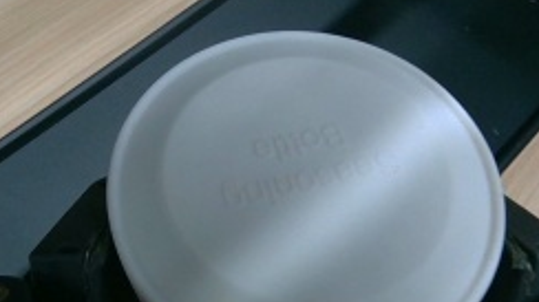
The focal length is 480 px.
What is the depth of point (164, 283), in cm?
7.1
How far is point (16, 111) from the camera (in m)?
0.298
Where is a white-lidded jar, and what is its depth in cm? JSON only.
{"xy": [308, 201], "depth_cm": 7.7}
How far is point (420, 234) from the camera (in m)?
0.075
